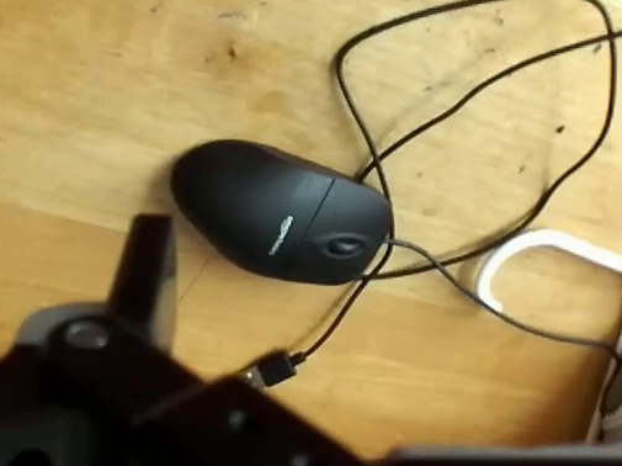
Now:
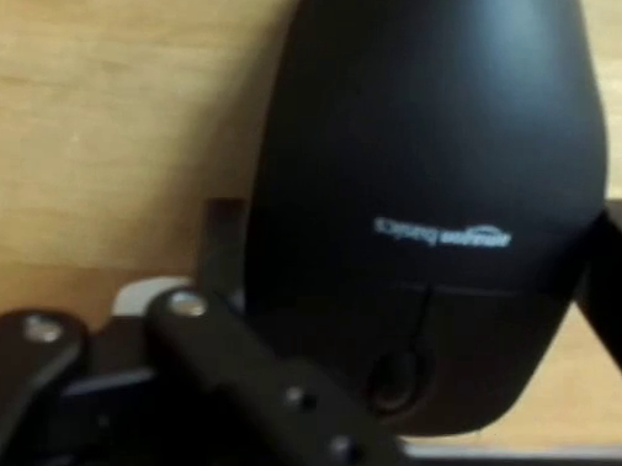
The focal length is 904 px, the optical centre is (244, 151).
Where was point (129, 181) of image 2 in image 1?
[52, 177]
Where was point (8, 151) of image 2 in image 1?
[4, 156]
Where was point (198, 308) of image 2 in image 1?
on the gripper
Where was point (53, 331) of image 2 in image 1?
on the gripper
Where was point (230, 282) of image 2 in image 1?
on the gripper
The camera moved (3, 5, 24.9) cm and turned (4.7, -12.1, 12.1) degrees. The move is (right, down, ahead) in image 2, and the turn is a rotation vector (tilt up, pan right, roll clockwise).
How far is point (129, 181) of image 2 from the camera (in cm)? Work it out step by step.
Same point in image 1: (52, 177)
Lens distortion: small
Corrected for the turn = (52, 177) rotated by (-4.7, 12.1, -12.1) degrees = (261, 269)
Shift in x = 261 - 129 = 132 px
Pixels from centre = 261 - 244 = 17 px
Depth = (focal length * move right - pixels from centre * move ahead) / shift = (904 * 3 - 17 * 24.9) / 132 = (2712 - 423.3) / 132 = 2288.7 / 132 = 17.3 cm
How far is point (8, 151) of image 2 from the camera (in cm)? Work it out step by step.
Same point in image 1: (4, 156)
Lens distortion: small
Corrected for the turn = (4, 156) rotated by (-4.7, 12.1, -12.1) degrees = (212, 258)
Shift in x = 212 - 8 = 204 px
Pixels from centre = 212 - 244 = -32 px
Depth = (focal length * move right - pixels from centre * move ahead) / shift = (904 * 3 - (-32) * 24.9) / 204 = (2712 - (-796.8)) / 204 = 3508.8 / 204 = 17.2 cm
